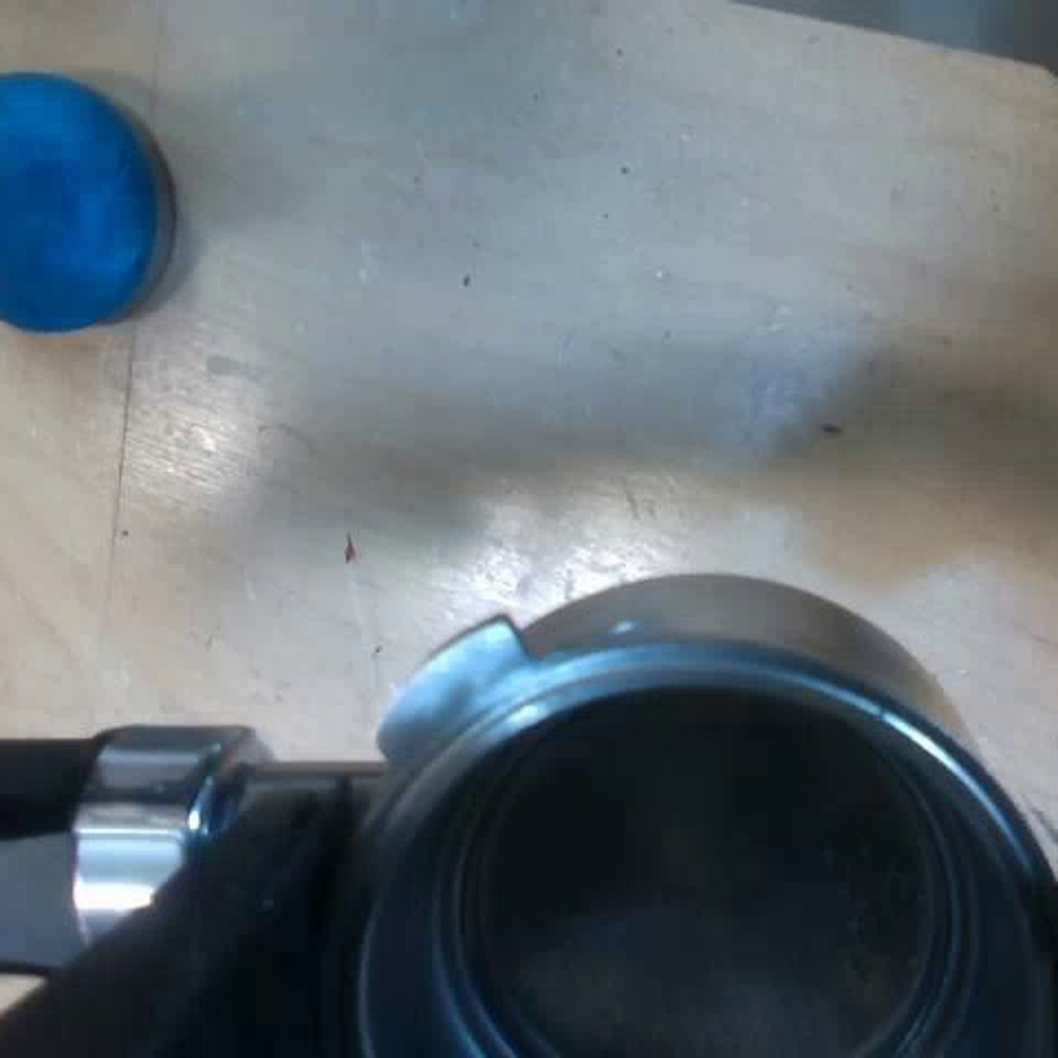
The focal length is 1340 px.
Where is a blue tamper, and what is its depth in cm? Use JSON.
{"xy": [56, 199], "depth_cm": 25.2}
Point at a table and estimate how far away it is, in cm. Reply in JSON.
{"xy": [684, 331], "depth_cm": 25.4}
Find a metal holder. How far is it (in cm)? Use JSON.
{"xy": [695, 662], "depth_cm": 10.0}
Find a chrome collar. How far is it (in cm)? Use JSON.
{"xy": [144, 827], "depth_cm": 12.9}
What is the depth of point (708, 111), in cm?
24.5
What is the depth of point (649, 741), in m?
0.127
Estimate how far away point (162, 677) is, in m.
0.296
